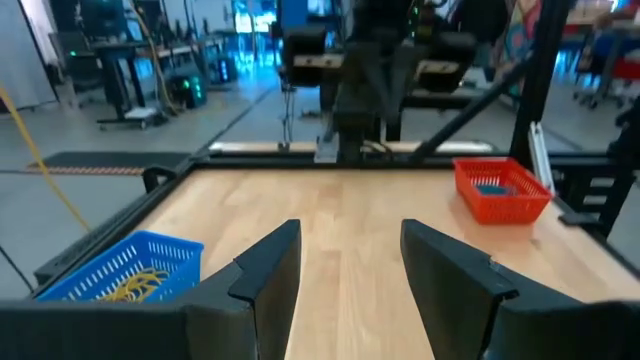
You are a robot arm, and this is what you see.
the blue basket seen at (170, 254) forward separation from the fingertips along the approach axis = 10.4 inches
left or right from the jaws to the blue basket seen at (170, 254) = left
